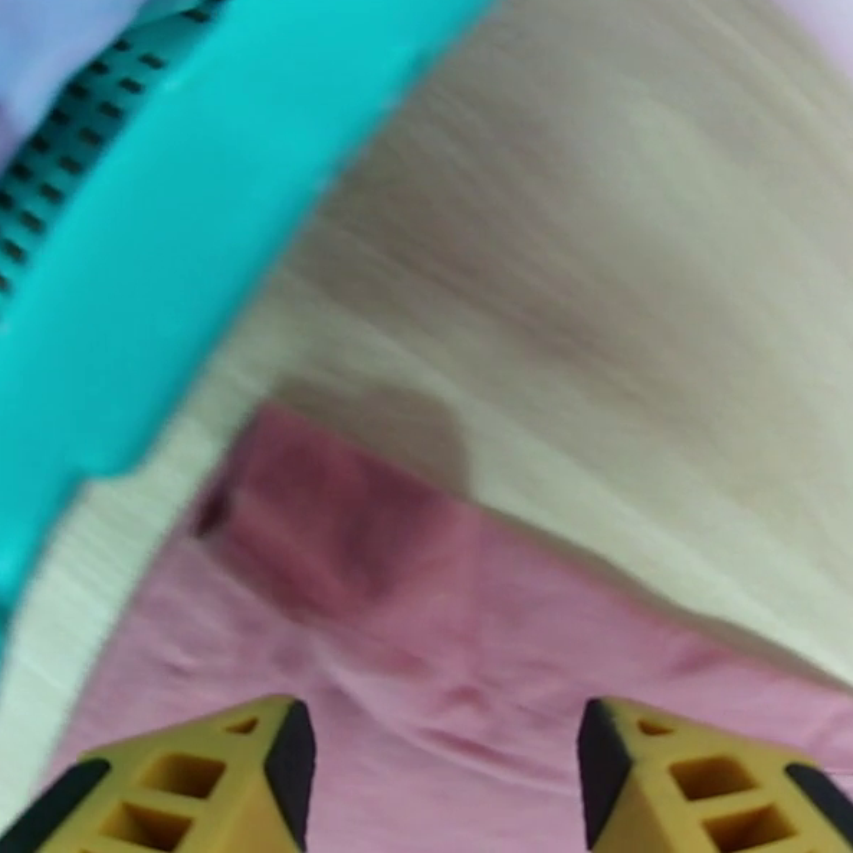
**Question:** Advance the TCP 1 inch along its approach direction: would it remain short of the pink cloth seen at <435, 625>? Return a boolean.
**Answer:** True

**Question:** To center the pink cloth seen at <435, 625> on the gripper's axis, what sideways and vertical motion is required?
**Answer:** Left: 0.3 cm, then down: 2.9 cm

